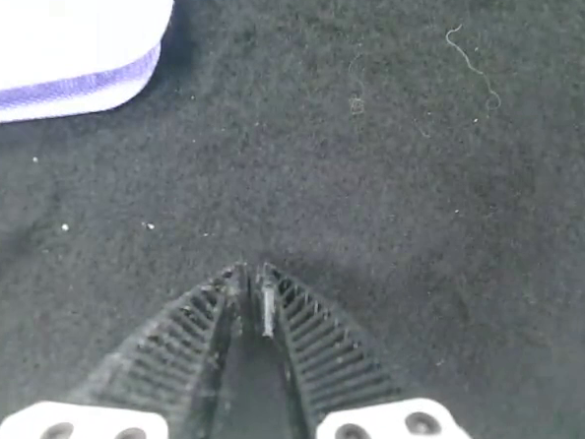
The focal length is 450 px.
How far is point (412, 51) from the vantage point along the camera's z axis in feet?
0.530

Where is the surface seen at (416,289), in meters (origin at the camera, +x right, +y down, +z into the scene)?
(0.041, 0.023, 0.150)

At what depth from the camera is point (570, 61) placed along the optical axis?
0.166 metres

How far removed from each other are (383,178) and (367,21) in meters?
0.057

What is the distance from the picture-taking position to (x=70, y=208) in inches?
6.00

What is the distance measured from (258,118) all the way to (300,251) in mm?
49

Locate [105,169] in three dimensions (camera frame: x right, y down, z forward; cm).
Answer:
(-6.5, -1.7, 15.4)

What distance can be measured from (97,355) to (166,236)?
0.046 m

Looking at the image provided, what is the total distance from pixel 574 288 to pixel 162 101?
15.9 cm

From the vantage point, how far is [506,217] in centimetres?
16.0

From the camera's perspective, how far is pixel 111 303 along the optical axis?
5.82 inches

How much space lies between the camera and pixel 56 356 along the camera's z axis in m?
0.150

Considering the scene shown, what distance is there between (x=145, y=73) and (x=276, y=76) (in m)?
0.044

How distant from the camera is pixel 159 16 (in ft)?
0.453

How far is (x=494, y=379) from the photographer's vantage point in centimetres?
14.8

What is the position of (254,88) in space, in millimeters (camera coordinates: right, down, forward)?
(-13, -46, 157)

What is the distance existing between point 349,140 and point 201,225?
2.32 inches

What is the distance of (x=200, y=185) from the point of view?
0.151 metres
